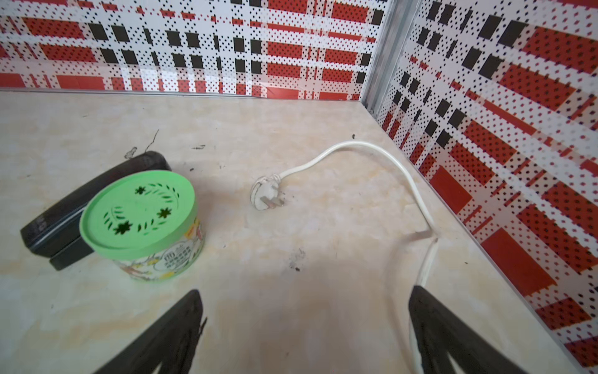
Along where the gripper points, the separation between its tips and the green-lidded tub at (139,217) is 5.8 cm.
Before approaching the black stapler, the arm must first move 17.0 cm to the left and 0.1 cm up.
Looking through the wrist camera, the vertical separation between the gripper's forward line and the green-lidded tub is 0.3 cm up.
The green-lidded tub lies to the gripper's left.
The approach-axis offset between the TCP and the loose white pronged plug is 11.9 cm.
Compared with the fingertips, the loose white pronged plug sits off to the side by 3.5 cm to the left.
